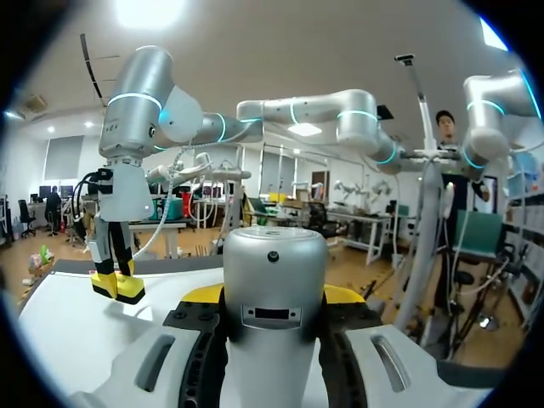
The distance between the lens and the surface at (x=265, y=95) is 8.4 ft.
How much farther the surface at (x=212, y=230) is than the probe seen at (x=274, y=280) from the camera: 13.8 ft.
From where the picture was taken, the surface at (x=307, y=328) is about 0.2 ft away.
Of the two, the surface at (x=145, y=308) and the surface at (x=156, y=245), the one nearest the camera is the surface at (x=145, y=308).
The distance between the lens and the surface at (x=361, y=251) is 10.5 ft.
